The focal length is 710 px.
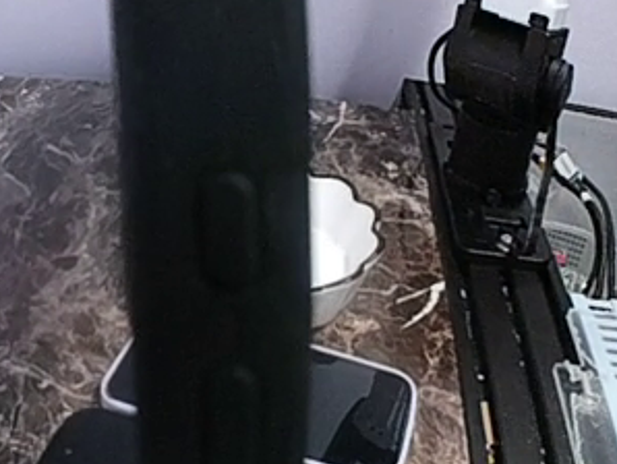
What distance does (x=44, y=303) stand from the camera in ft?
1.291

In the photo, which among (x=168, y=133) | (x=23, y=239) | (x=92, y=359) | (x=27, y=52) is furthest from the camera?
(x=27, y=52)

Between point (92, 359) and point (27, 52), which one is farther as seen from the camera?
point (27, 52)

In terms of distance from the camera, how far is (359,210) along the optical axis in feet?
1.406

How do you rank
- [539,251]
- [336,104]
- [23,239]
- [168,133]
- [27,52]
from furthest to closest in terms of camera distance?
[27,52]
[336,104]
[539,251]
[23,239]
[168,133]

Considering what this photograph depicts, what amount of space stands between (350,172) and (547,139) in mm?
154

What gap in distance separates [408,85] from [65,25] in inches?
14.57

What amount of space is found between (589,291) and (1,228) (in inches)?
15.88

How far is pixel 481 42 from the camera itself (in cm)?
45.9

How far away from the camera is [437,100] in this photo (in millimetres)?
694

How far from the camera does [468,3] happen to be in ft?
1.503

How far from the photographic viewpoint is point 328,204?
43.9 centimetres

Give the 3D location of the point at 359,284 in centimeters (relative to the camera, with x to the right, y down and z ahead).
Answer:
(2.9, 3.0, 40.1)

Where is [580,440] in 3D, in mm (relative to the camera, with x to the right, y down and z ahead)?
(148, 106, 350)

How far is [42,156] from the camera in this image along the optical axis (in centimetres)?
53.4

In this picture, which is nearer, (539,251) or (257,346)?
(257,346)

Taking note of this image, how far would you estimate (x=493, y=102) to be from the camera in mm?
468

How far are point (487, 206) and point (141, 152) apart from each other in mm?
490

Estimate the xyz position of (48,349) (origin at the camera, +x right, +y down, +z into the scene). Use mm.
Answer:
(-141, 63, 364)

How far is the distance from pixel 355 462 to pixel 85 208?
0.890ft

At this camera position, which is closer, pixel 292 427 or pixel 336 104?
pixel 292 427

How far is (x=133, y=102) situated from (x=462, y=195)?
1.638 feet

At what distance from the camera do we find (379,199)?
527mm
